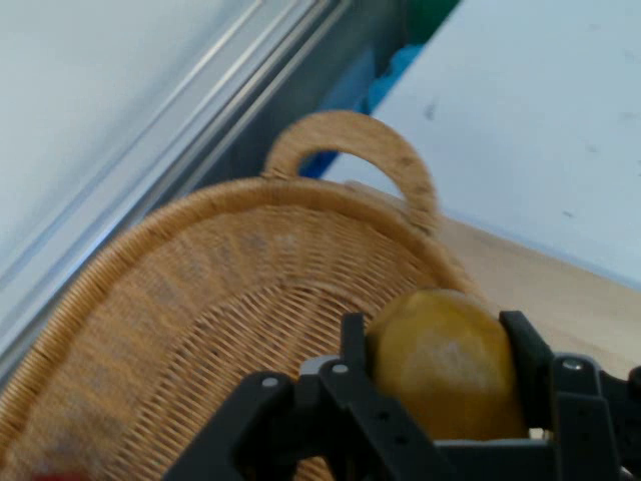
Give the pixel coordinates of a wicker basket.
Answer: x=199, y=301
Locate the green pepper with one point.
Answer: No green pepper in view.
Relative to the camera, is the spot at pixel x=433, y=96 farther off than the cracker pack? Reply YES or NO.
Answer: No cracker pack visible.
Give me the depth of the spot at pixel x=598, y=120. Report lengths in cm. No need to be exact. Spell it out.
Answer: Forty-six centimetres.
